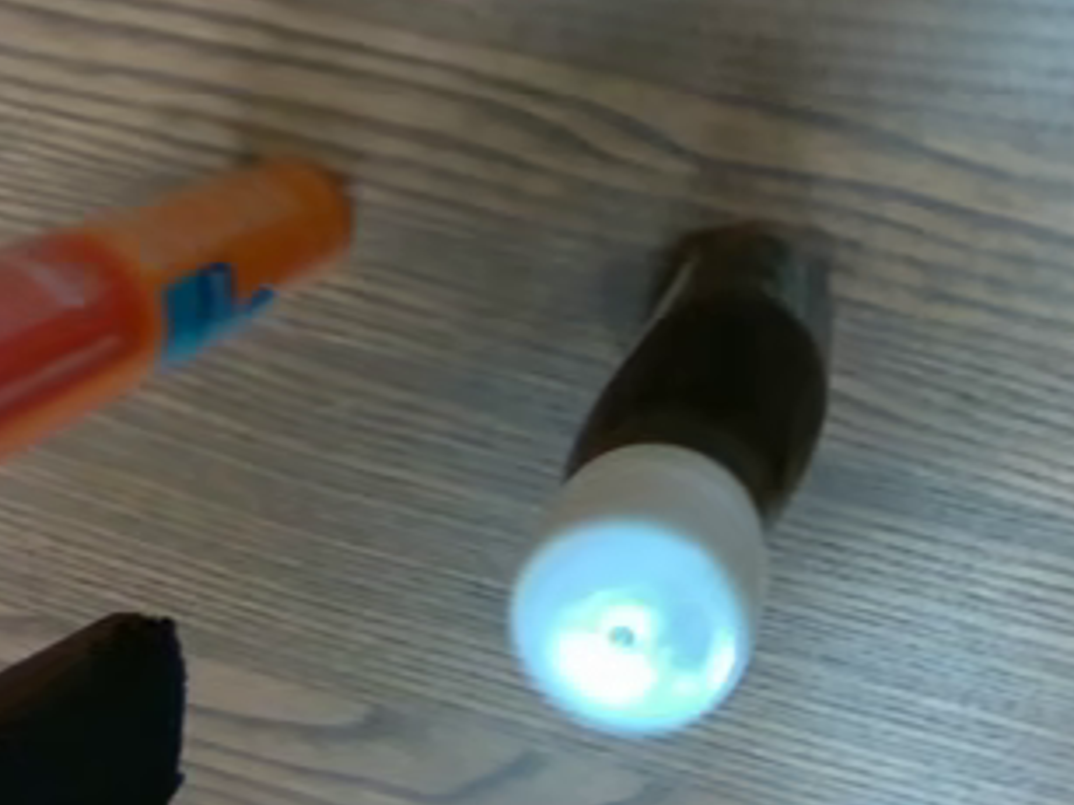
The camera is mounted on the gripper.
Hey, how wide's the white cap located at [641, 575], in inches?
1.0
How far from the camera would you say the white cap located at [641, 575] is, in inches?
5.0
